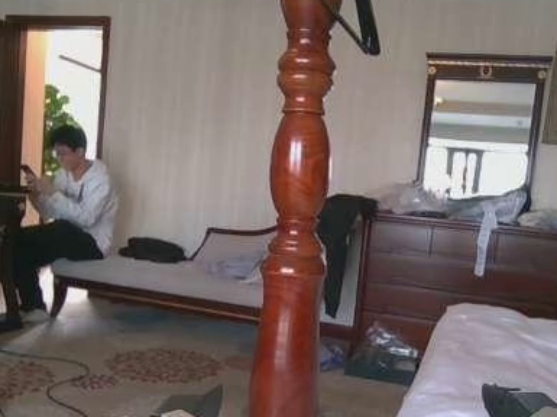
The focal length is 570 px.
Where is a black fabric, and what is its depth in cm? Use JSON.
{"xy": [142, 249], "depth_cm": 400.5}
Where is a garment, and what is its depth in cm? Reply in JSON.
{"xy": [87, 200], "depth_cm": 362.6}
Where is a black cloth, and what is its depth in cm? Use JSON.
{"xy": [49, 242], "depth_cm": 345.1}
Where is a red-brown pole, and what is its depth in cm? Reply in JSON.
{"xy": [284, 380], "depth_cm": 75.7}
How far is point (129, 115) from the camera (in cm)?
426.9
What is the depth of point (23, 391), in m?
2.38
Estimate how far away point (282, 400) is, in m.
0.76
